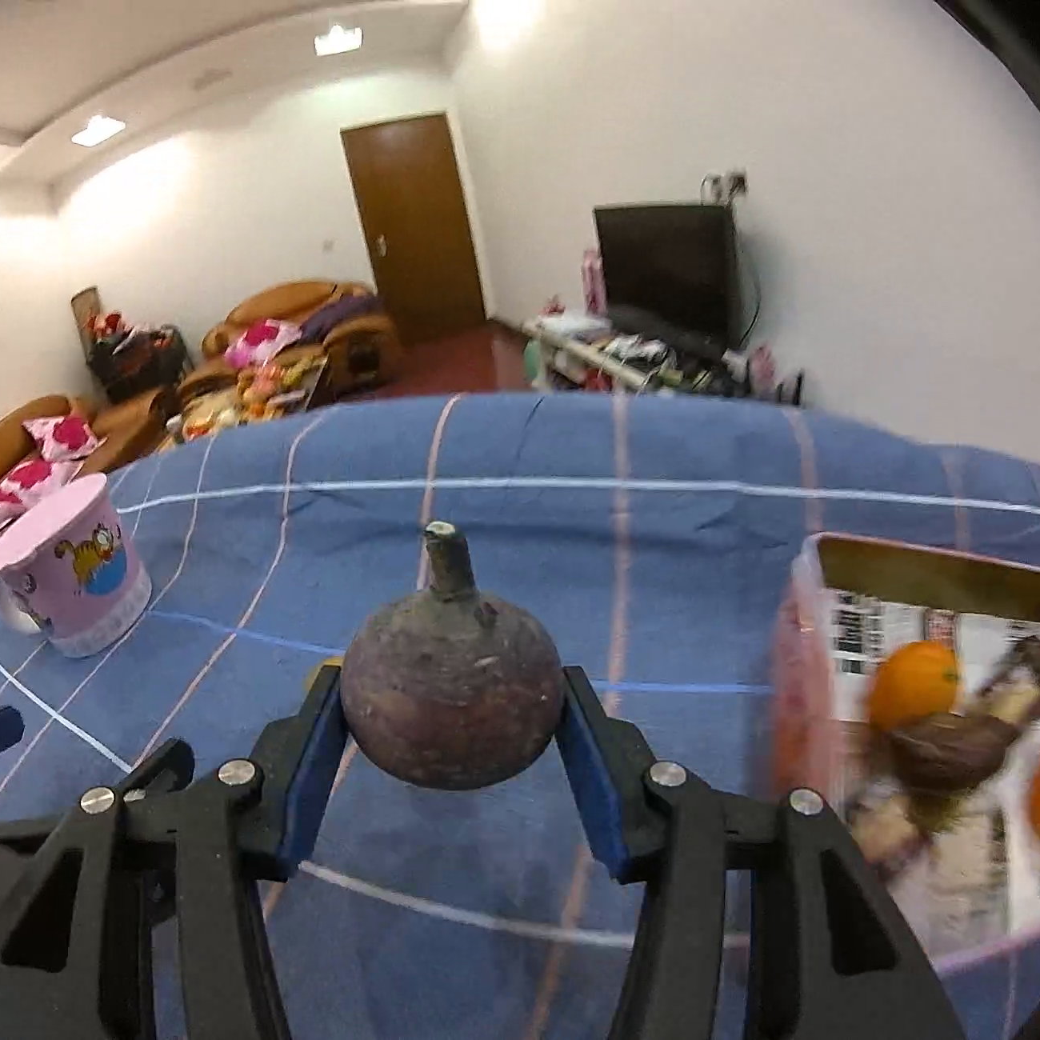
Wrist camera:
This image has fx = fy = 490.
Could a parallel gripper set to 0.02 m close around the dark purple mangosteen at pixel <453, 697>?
No
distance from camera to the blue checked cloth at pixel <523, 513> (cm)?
21.8
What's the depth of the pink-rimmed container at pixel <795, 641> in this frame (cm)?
13.5
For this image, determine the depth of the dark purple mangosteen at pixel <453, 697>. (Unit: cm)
9.0
